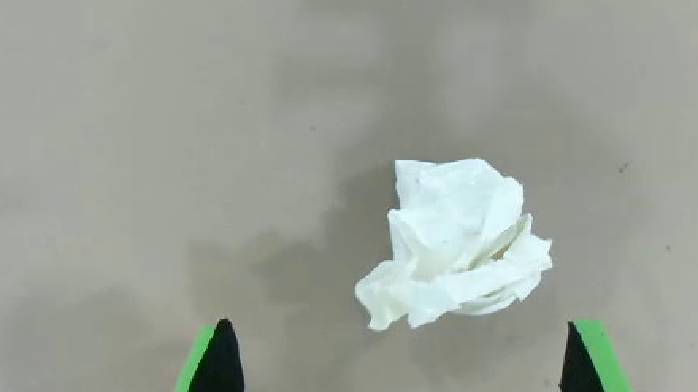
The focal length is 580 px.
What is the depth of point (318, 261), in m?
0.20
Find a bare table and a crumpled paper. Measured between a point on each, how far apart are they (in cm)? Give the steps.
Bare table: at (94, 18), depth ≈ 18.4 cm
Crumpled paper: at (456, 245), depth ≈ 16.3 cm
Offset across the image ≈ 15.1 cm
Depth offset = 18.4 - 16.3 = 2.1 cm
Straight-line distance = √(offset across the image² + depth offset²) = √(15.1² + 2.1²) = 15.2 cm
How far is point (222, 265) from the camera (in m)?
0.20
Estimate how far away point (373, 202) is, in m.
0.20
